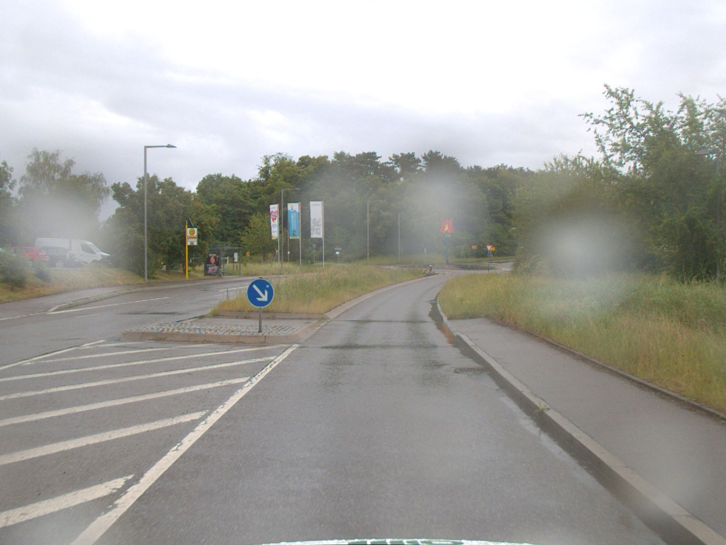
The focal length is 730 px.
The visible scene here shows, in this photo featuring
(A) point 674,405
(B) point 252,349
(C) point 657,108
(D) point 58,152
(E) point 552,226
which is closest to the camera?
(A) point 674,405

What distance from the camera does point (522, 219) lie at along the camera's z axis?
130 ft

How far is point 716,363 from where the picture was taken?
824cm

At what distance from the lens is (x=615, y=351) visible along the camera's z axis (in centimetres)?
1065

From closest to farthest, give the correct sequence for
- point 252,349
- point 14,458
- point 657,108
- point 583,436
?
1. point 14,458
2. point 583,436
3. point 252,349
4. point 657,108

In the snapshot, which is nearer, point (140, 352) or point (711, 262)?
point (140, 352)

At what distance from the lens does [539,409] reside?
775 centimetres

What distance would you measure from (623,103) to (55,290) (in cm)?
2420

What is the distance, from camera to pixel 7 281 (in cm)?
2871

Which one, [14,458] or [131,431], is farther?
[131,431]

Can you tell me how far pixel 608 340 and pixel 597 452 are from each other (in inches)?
214

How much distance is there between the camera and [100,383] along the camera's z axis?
9.32 metres

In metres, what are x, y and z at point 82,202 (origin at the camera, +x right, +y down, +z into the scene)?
(-23.66, -5.64, 61.93)

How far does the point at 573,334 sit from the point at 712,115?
49.2 feet

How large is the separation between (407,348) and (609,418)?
7.10 meters

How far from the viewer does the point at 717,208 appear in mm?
24846

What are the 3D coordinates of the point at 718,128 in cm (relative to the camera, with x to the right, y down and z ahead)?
(1152, -444, 2359)

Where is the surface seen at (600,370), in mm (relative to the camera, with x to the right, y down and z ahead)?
(3277, 1288, 10077)

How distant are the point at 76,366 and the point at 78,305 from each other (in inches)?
653

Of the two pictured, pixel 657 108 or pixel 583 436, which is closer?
pixel 583 436

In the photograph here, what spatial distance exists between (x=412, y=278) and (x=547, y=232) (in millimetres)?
26642

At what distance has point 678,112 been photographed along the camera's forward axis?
2473 cm

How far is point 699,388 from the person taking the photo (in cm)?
773
